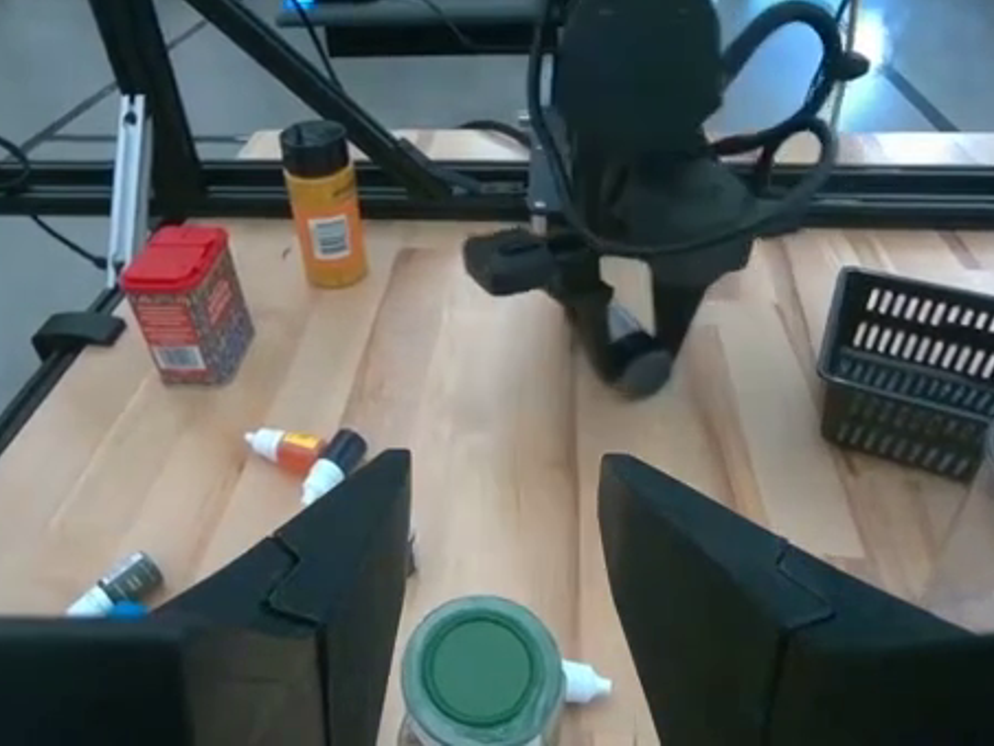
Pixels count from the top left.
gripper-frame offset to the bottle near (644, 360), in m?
right: 0.098 m; down: 0.090 m; forward: 0.286 m
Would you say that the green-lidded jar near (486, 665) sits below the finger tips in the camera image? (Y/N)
Y
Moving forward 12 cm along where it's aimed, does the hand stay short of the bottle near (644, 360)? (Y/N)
Y
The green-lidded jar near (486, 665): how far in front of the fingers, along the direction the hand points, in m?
~0.057 m
